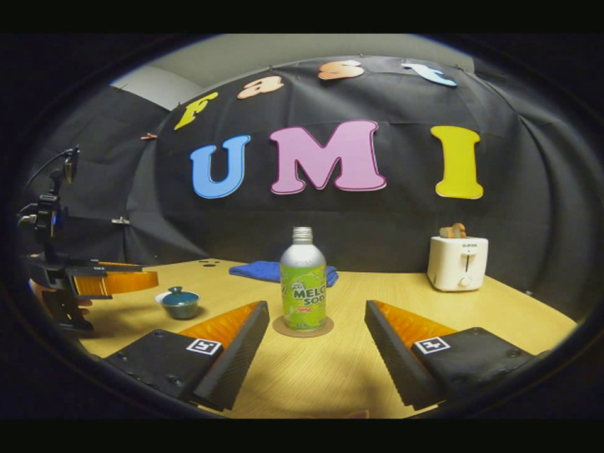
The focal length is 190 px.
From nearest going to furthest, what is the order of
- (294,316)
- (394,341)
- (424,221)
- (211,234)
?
(394,341)
(294,316)
(424,221)
(211,234)

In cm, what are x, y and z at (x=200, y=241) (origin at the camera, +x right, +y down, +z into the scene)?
(-47.9, 6.8, 79.5)

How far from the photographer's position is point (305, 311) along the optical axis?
0.807 feet

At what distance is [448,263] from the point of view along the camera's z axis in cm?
34.0

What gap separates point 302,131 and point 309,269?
545mm

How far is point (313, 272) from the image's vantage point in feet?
0.820

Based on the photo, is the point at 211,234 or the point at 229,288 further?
the point at 211,234

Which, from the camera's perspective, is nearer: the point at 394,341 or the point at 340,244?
the point at 394,341

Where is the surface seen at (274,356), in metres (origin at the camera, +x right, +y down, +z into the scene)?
(-0.040, 0.184, 0.183)

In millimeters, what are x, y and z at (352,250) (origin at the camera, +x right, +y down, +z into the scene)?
(163, 85, 598)

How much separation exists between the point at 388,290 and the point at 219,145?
85.7 cm

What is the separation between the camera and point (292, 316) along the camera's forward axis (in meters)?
0.249

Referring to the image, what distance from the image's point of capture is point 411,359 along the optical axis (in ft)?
0.169

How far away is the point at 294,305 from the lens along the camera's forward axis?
24.8cm

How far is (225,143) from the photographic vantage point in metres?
0.654

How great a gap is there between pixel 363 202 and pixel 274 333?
476 millimetres

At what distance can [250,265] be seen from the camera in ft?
2.052

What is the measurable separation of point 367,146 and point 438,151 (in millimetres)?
247

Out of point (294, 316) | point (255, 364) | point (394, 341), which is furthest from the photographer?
point (294, 316)

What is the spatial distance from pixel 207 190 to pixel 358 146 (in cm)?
60.3

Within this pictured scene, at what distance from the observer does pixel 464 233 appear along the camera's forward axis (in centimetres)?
38.9

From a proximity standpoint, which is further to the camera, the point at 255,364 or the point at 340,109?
the point at 340,109

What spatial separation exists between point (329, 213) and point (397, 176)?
258 millimetres
